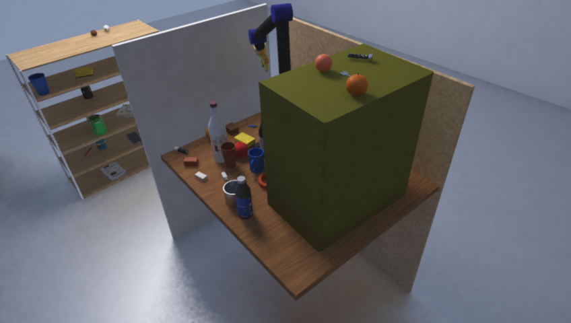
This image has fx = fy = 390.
What's the depth of the cup at (x=229, y=154) in this frame?
1.73 m
whether the block at (x=190, y=161) is farther from the viewer than the surface at (x=384, y=151)
(yes/no)
yes
What's the distance between the bottle at (x=217, y=132) and the cup at (x=229, y=154)?
0.11 m
What's the distance to the bottle at (x=217, y=132) from the camera position?
1.72 m
How far off is the mug at (x=256, y=160) from whoever took this picture?
1.71 m
Checking: how far is the surface at (x=254, y=111) from my camera right now?
2.40 m
Q: distance between the mug at (x=256, y=160) and the block at (x=190, y=161)?
0.32 m
